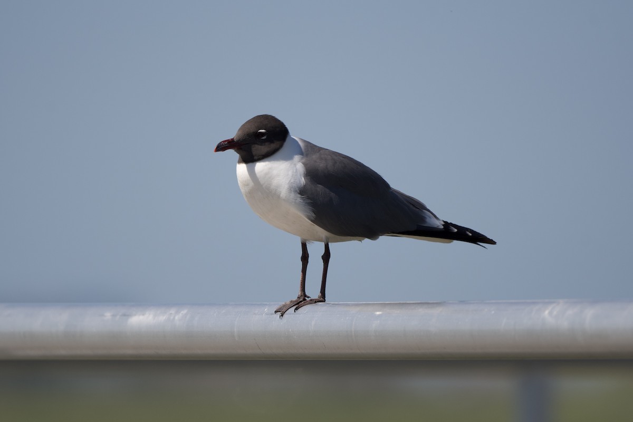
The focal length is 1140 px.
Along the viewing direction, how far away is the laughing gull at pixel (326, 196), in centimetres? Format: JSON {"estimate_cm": 141.1}
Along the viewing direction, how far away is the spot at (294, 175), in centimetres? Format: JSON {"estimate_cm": 139.4}
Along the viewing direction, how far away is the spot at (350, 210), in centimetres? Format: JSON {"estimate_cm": 144.2}
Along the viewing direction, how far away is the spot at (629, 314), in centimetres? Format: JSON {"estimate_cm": 86.5}
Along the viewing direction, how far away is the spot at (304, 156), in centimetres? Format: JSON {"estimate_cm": 144.1}
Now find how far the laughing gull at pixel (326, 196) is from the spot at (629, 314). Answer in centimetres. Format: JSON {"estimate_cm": 59.8}
